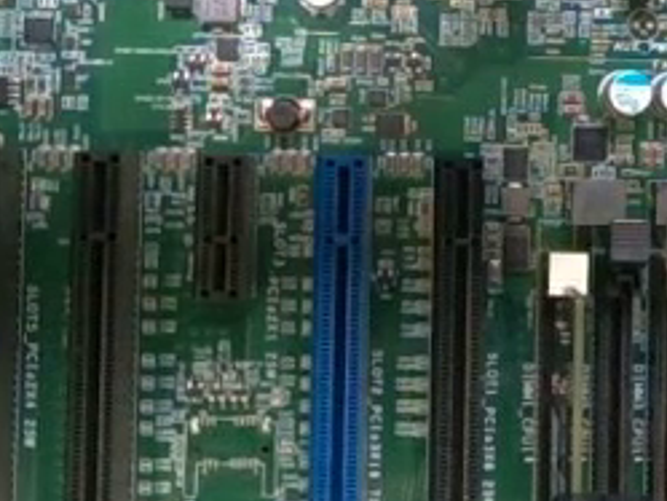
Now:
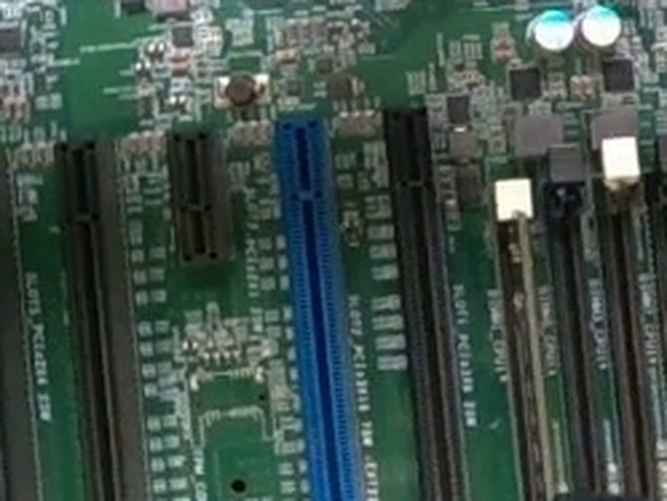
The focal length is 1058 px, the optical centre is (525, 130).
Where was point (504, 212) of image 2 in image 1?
[557, 287]
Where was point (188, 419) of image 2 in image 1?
[183, 464]
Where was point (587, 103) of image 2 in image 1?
[655, 172]
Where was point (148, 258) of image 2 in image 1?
[161, 285]
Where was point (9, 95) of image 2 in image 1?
[33, 90]
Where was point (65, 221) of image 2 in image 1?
[78, 236]
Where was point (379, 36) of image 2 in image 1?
[438, 73]
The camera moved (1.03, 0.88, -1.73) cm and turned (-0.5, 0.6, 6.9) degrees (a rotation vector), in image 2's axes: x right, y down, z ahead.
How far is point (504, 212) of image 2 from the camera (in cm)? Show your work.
In image 1: (557, 287)
Lens distortion: small
Without the rotation = (557, 287) rotated by (0.5, -0.6, -6.9) degrees = (564, 273)
Parallax in y = 273 − 212 = 61 px
Pixels from centre = 273 − 130 = 143 px
Depth = (focal length × move down − pixels from centre × move ahead) / parallax = (1058 × 0.88 − 143 × (-1.73)) / 61 = (931.04 − (-247.39)) / 61 = 1178.43 / 61 = 19.3 cm
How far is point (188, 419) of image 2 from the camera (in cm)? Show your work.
In image 1: (183, 464)
Lens distortion: small
Without the rotation = (183, 464) rotated by (0.5, -0.6, -6.9) degrees = (214, 494)
Parallax in y = 494 − 419 = 75 px
Pixels from centre = 494 − 130 = 364 px
Depth = (focal length × move down − pixels from centre × move ahead) / parallax = (1058 × 0.88 − 364 × (-1.73)) / 75 = (931.04 − (-629.72)) / 75 = 1560.76 / 75 = 20.8 cm
